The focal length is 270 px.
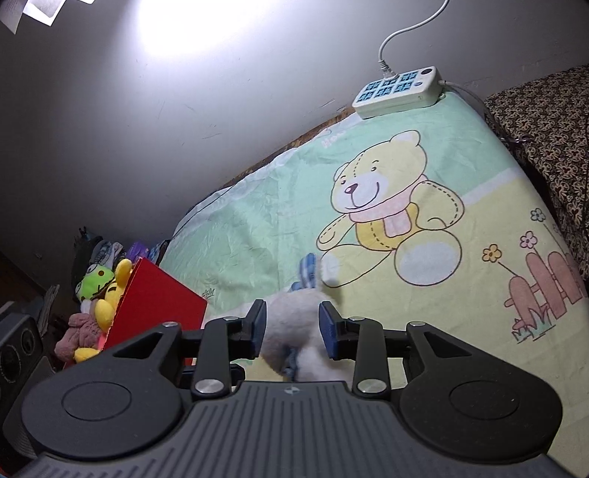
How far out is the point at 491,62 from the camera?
0.416 meters

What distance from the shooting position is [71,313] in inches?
42.88

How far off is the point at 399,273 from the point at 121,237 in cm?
116.5

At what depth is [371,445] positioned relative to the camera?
0.129 ft

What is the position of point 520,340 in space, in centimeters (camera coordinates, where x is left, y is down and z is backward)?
(-16.1, 7.3, -13.9)

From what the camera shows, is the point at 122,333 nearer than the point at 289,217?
Yes

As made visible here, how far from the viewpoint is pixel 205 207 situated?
709mm

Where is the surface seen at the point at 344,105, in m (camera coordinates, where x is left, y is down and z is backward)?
(-0.115, -0.306, -0.577)

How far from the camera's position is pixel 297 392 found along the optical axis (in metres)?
0.056

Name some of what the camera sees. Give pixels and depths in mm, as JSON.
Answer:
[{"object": "red container", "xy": [156, 298], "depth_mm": 356}, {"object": "frog plush", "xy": [95, 277], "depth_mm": 644}]

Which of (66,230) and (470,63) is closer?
(470,63)

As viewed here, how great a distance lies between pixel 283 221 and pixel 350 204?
0.394ft

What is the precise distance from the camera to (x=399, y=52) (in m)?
0.462

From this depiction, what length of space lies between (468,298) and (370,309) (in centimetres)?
9.2

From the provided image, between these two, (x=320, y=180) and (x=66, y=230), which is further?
(x=66, y=230)

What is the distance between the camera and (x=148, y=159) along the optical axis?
736 millimetres

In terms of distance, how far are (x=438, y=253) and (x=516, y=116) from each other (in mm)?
453

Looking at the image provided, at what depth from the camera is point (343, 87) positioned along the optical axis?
1.787 ft
